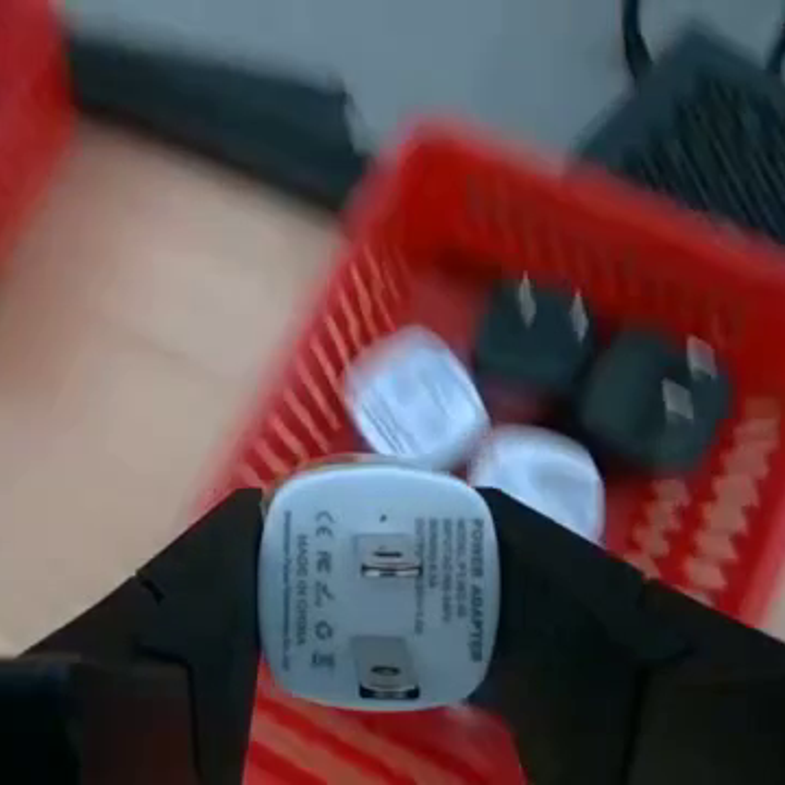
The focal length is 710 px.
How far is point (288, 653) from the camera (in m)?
0.082
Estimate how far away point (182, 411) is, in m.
0.215
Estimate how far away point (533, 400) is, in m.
0.176
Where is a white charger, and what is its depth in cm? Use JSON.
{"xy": [376, 554], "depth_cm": 8.3}
